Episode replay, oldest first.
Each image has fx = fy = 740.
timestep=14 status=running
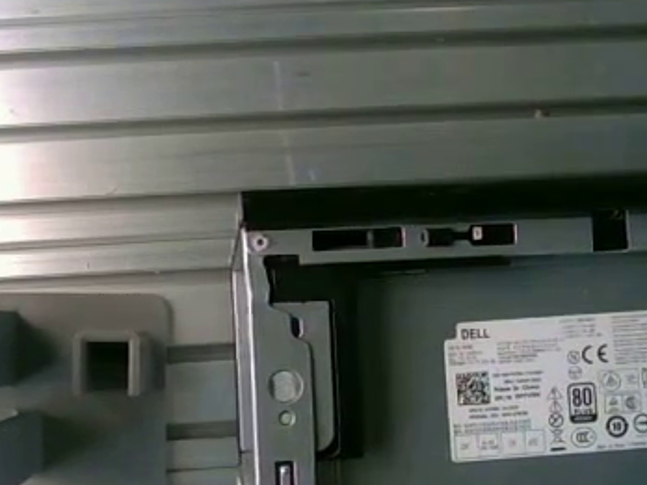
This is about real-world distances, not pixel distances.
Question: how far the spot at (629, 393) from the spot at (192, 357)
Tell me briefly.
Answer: ~21.2 centimetres

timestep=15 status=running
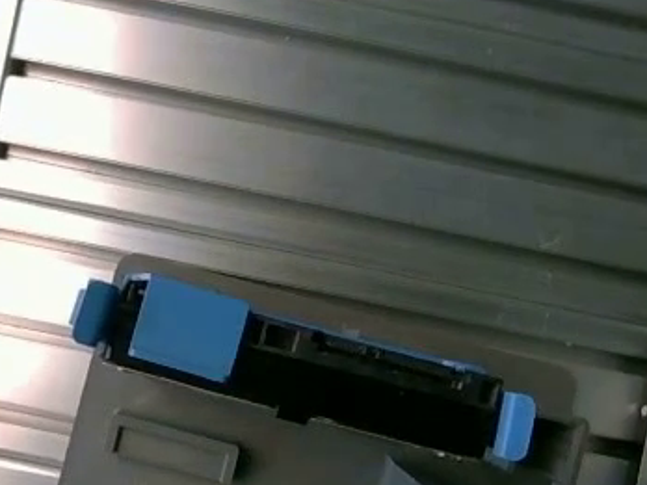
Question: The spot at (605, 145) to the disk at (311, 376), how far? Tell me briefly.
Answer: Straight line: 24.1 centimetres.

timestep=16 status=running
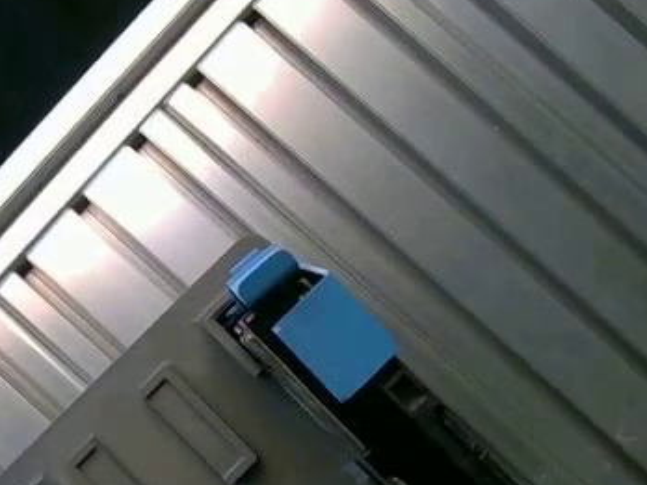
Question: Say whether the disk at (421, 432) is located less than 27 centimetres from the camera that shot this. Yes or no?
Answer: Yes.

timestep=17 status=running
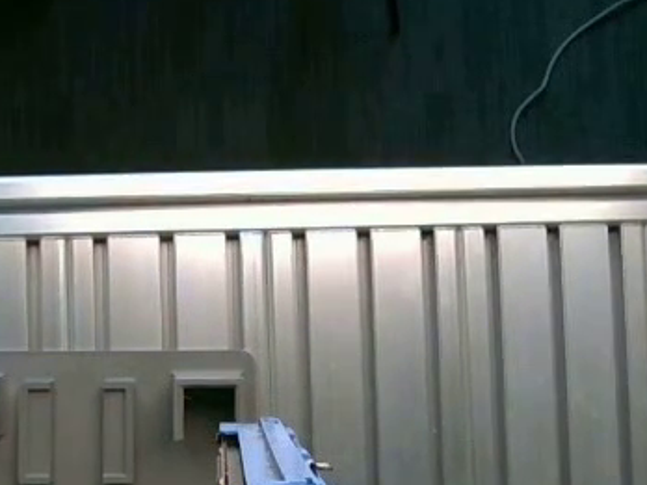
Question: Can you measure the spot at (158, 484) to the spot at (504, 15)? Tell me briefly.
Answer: 119.1 centimetres or so.

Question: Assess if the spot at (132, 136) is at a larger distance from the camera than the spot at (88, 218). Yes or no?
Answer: Yes.

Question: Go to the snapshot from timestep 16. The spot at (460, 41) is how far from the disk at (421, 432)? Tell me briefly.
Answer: roughly 23.3 centimetres

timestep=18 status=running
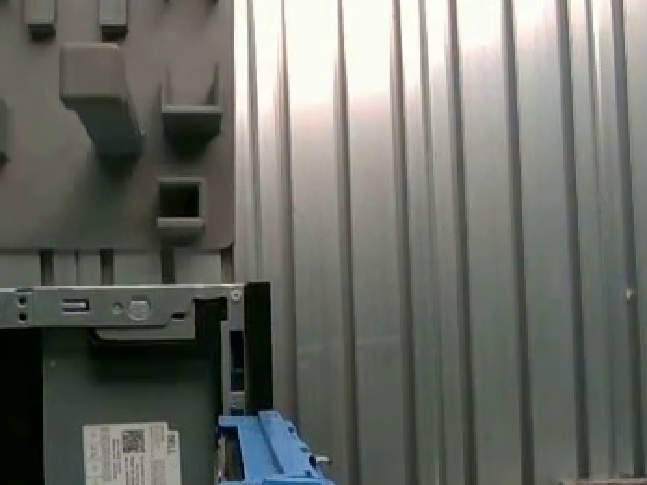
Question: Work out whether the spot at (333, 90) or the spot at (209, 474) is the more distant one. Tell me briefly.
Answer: Probably the spot at (333, 90).

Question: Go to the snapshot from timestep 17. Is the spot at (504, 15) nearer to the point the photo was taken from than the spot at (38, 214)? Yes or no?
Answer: No.

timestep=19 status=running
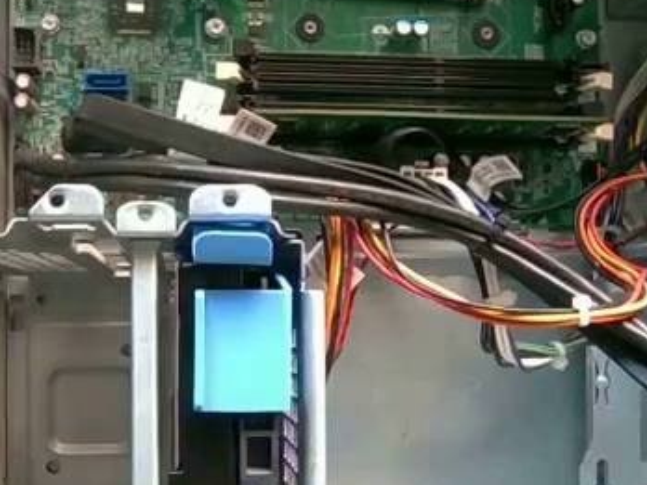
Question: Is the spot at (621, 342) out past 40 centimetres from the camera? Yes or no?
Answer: No.

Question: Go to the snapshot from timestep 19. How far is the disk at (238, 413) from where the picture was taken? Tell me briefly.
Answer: The depth is 15.5 centimetres.

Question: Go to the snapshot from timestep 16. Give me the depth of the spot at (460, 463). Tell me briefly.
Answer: It's 18.5 centimetres away.

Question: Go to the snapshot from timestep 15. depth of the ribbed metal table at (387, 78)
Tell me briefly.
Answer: Close to 35.7 centimetres.

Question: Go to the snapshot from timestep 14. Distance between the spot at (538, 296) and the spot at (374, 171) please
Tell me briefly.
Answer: They're about 17.5 centimetres apart.

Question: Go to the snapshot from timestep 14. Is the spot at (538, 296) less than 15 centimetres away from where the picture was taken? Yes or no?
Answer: No.

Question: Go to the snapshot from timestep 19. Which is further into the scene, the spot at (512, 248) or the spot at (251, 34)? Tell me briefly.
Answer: It would be the spot at (251, 34).

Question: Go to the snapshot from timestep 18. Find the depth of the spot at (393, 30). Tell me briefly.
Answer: The depth is 52.7 centimetres.

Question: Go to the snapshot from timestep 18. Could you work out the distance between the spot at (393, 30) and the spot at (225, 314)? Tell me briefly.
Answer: Just about 28.9 centimetres.

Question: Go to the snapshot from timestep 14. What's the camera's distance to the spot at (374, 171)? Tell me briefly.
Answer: That's 39.7 centimetres.

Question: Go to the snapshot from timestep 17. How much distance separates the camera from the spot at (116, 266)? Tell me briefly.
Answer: Estimated at 42.8 centimetres.

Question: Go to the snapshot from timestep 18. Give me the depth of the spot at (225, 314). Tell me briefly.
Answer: I'd estimate 31.6 centimetres.

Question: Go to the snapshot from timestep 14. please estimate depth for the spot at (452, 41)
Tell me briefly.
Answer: Estimated at 41.2 centimetres.

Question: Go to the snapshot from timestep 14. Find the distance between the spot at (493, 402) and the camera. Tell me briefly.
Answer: 22.9 centimetres.

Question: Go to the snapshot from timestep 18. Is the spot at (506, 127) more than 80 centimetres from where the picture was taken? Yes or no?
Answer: No.

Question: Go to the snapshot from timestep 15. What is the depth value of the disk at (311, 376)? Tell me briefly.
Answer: 18.2 centimetres from the camera.

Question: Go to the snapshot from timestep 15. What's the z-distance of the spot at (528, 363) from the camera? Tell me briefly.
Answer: The spot at (528, 363) sits about 34.9 centimetres away.

